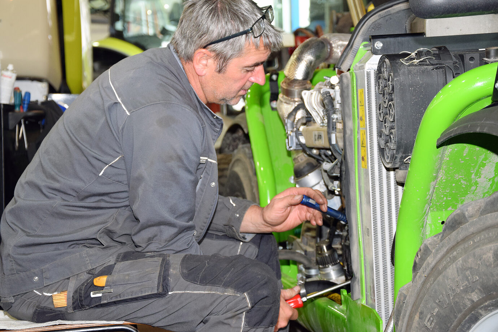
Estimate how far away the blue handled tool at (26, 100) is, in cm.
344.1
